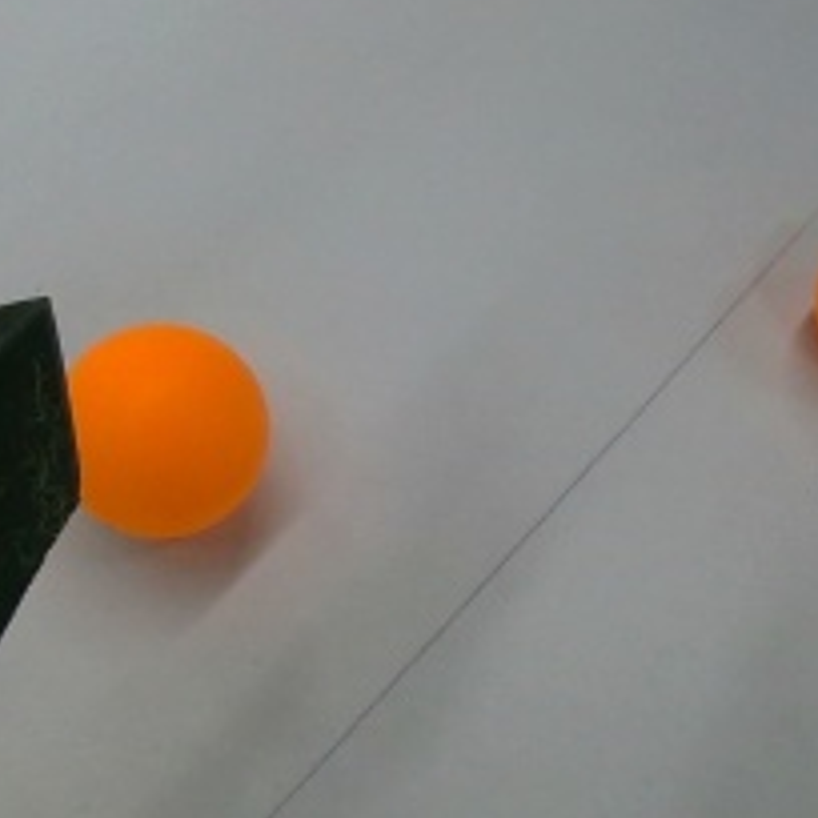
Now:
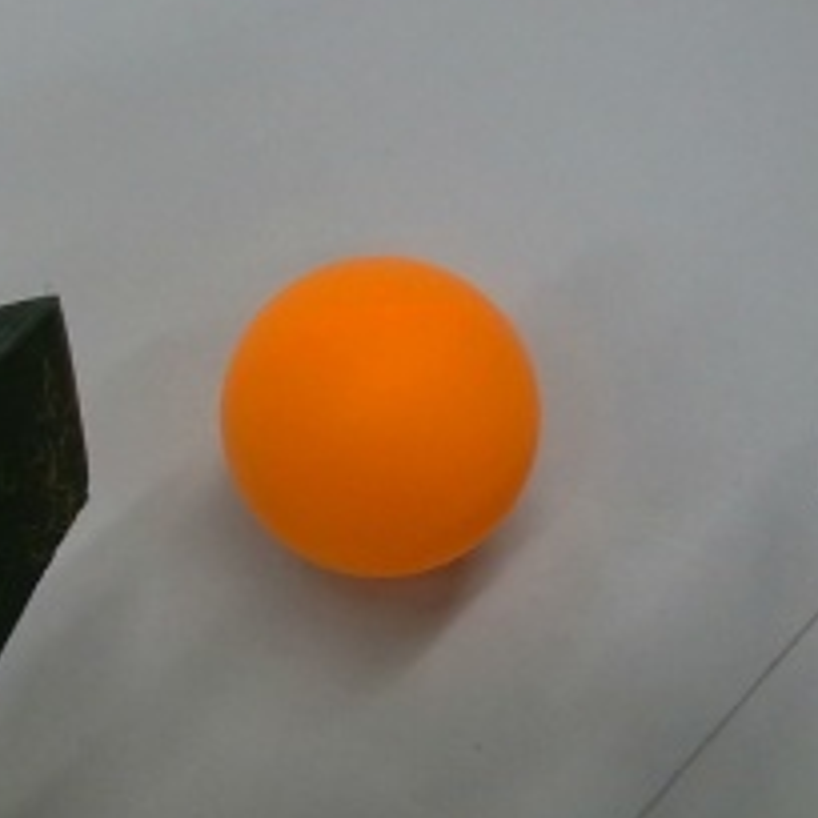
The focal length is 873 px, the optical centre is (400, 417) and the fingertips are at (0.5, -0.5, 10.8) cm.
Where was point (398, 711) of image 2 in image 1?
[198, 639]
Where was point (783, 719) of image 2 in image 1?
[487, 624]
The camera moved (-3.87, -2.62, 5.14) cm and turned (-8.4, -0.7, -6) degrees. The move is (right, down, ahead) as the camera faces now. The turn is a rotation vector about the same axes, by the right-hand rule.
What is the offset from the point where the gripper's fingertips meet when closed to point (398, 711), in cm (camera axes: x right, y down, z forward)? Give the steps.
Same point in image 1: (198, 639)
Lens distortion: small
Without the rotation = (198, 639) rotated by (8.4, 0.7, 6) degrees = (199, 486)
Parallax in y = 486 - 711 = -225 px
Pixels from centre = 486 - 417 = 69 px
Depth = (focal length × move down - pixels from centre × move ahead) / parallax = (873 × (-2.62) - 69 × 5.14) / (-225) = (-2287.26 - 354.66) / (-225) = -2641.92 / (-225) = 11.7 cm
Right of the camera = (x - centre x) × depth / focal length = (398 - 400) × 11.7 / 873 = 0.0 cm
Down from the camera = (y - centre y) × depth / focal length = (711 - 417) × 11.7 / 873 = 3.9 cm
From the fingertips = (right, down, depth) - fingertips = (0.0, 3.9, 11.7) - (0.5, -0.5, 10.8) = (-0.5, 4.4, 0.9) cm
If I closed now, would that point be between the fingertips? no
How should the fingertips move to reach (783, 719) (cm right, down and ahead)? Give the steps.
Same point in image 1: (487, 624)
Lens distortion: small
Without the rotation = (487, 624) rotated by (8.4, 0.7, 6) degrees = (481, 501)
Parallax in x = 481 - 783 = -302 px
Pixels from centre = 481 - 400 = 81 px
Depth = (focal length × move right - pixels from centre × move ahead) / parallax = (873 × (-3.87) - 81 × 5.14) / (-302) = (-3378.51 - 416.34) / (-302) = -3794.85 / (-302) = 12.6 cm
Right of the camera = (x - centre x) × depth / focal length = (783 - 400) × 12.6 / 873 = 5.5 cm
Down from the camera = (y - centre y) × depth / focal length = (719 - 417) × 12.6 / 873 = 4.4 cm
From the fingertips = (right, down, depth) - fingertips = (5.5, 4.4, 12.6) - (0.5, -0.5, 10.8) = (5.0, 4.9, 1.8) cm
If I closed now, would that point be between the fingertips? no
